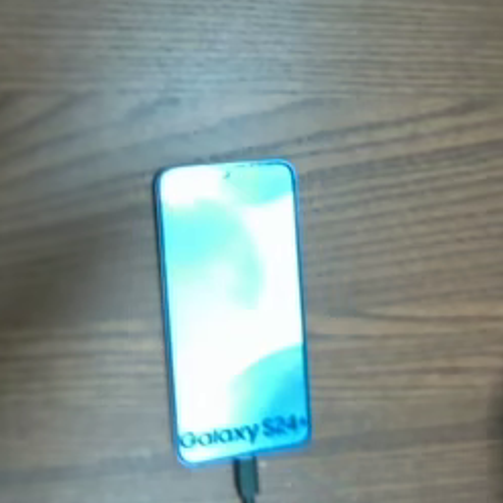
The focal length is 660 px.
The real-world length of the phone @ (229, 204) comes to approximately 16 cm.
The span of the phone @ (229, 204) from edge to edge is 7 cm.
